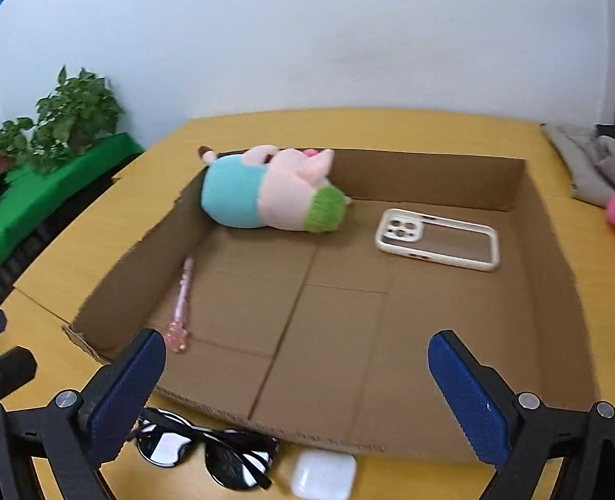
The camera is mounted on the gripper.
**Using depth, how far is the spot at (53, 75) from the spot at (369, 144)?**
1547 millimeters or so.

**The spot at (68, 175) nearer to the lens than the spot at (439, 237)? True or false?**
False

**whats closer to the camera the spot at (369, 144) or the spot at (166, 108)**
That's the spot at (369, 144).

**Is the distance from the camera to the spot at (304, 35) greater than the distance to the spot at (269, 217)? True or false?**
True

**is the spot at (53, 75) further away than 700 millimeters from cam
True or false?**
True

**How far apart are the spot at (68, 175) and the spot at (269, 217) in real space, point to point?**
roughly 986 millimeters

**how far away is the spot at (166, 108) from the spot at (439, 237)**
Around 1048 millimeters.

